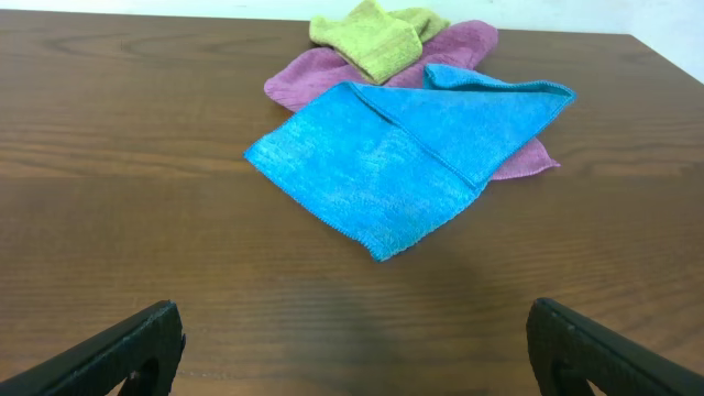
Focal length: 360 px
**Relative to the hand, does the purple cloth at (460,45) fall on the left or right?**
right

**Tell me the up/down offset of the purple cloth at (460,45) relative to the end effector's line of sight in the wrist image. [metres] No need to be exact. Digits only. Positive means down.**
-0.06

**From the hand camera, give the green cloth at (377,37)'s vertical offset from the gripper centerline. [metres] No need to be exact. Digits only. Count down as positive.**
-0.07

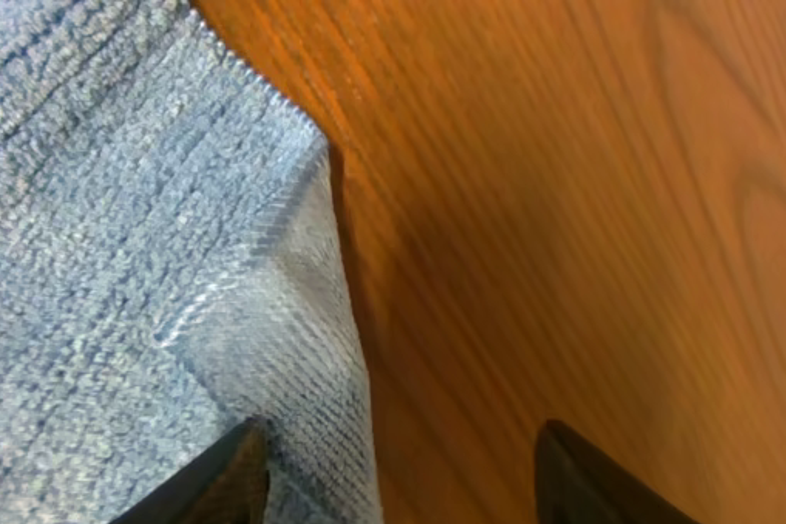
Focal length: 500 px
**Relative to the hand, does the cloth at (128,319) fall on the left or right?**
left

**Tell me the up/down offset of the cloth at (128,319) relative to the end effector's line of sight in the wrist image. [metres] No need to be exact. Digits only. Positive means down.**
-0.02

